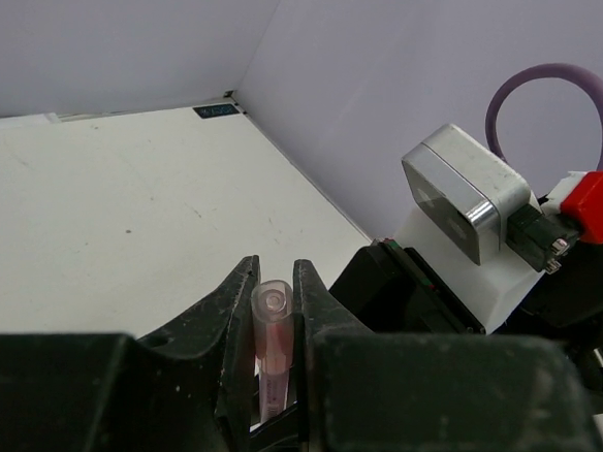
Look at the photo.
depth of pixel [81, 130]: 23.8 inches.
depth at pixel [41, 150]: 21.5 inches.
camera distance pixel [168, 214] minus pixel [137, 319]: 4.8 inches.
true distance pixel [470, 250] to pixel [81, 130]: 24.5 inches.
